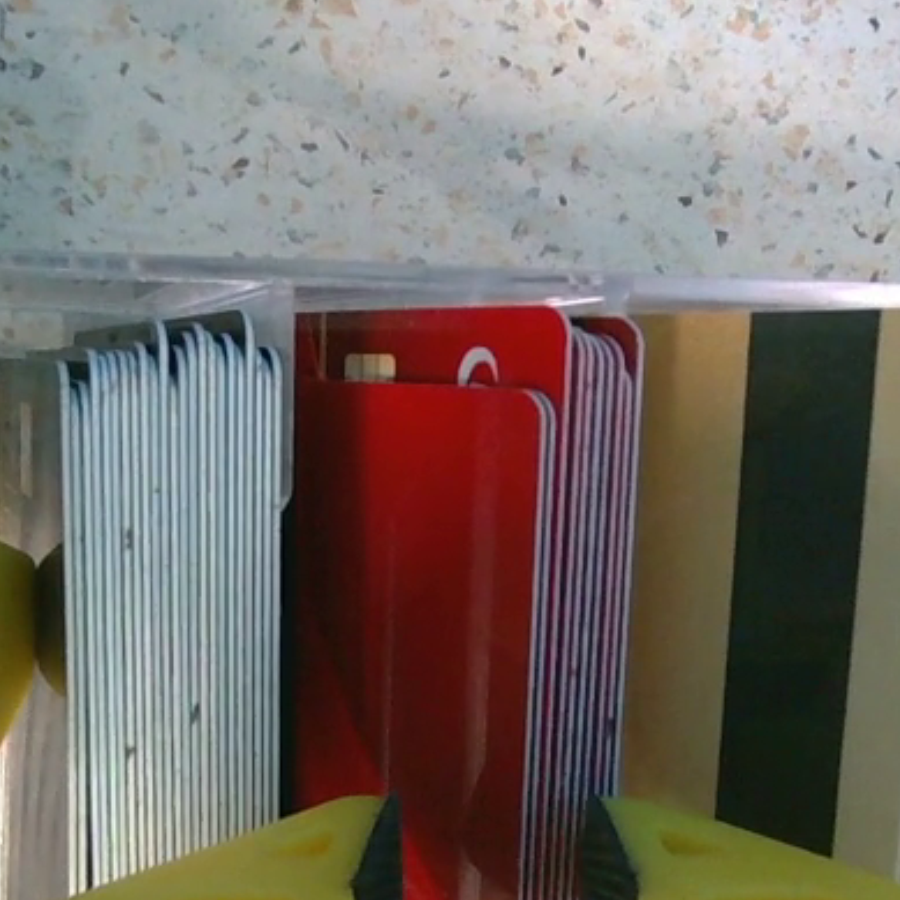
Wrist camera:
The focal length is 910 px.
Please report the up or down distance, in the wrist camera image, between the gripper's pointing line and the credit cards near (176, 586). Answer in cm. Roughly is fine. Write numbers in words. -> Up three centimetres
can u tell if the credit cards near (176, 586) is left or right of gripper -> Left
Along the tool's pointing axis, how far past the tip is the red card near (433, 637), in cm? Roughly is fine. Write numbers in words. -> One centimetre
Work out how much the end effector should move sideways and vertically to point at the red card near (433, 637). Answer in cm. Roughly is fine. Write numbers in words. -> Left one centimetre / up two centimetres
